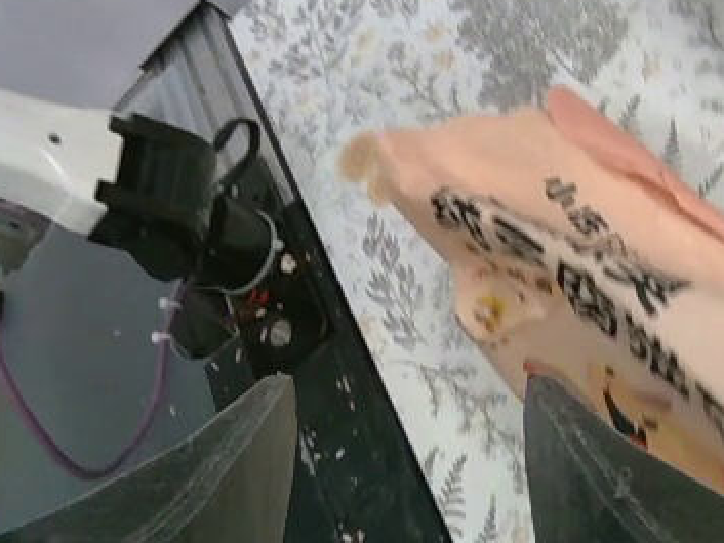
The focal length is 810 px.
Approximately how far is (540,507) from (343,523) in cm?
38.1

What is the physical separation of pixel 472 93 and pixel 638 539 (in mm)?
494

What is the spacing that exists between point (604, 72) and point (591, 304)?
0.266 meters

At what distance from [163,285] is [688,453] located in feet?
1.624

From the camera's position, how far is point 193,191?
0.516 meters

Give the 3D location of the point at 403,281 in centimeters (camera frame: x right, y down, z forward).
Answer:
(2.7, 0.7, 52.2)

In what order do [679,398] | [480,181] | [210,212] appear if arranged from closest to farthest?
[679,398], [480,181], [210,212]

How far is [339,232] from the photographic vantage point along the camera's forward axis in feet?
1.887

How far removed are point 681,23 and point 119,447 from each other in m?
0.505

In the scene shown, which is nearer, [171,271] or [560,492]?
[560,492]

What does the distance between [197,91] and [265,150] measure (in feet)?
0.461

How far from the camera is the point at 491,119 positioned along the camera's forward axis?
35.1cm

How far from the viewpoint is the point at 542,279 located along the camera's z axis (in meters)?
0.297

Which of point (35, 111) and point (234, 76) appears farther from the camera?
point (234, 76)

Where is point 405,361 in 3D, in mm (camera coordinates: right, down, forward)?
(27, 56, 498)

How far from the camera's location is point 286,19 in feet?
2.346

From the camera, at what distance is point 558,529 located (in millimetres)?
110

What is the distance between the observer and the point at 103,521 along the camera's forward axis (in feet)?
0.269

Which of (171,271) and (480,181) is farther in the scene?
(171,271)

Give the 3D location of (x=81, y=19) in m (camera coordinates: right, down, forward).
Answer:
(-0.262, -0.236, 0.775)

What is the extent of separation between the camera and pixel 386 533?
0.464 metres

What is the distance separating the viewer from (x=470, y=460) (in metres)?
0.444

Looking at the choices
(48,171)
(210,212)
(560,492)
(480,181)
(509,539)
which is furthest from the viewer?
(210,212)
